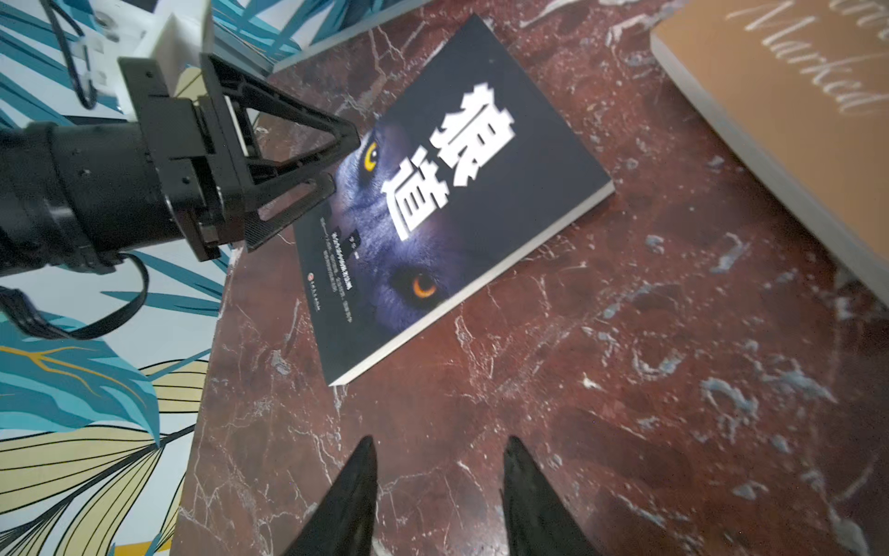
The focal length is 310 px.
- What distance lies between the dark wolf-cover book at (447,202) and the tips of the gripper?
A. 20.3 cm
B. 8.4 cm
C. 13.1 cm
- C.
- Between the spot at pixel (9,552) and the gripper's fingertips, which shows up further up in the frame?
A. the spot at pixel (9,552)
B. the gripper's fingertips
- B.
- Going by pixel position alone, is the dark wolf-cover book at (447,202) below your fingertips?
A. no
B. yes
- A.
